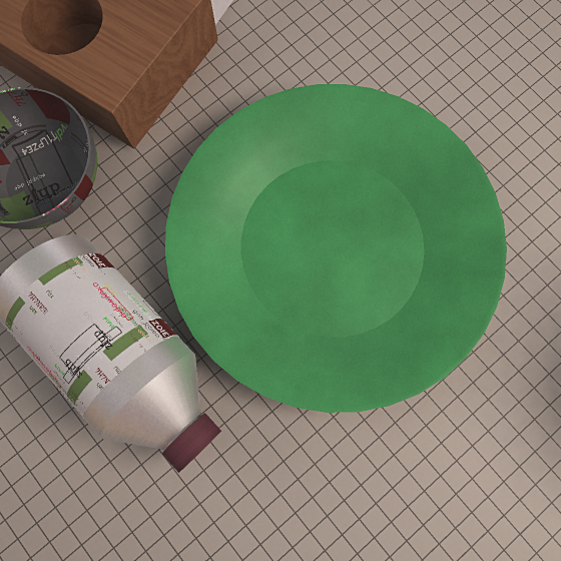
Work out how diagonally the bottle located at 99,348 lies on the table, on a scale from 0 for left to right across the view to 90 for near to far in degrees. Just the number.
46
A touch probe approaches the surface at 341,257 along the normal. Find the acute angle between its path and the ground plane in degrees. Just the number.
90
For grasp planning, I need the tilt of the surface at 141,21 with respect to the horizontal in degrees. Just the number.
0
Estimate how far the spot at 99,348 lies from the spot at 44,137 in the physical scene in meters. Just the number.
0.17
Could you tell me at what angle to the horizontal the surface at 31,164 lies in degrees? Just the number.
0
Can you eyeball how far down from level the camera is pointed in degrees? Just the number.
78
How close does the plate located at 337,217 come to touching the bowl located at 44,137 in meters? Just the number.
0.05
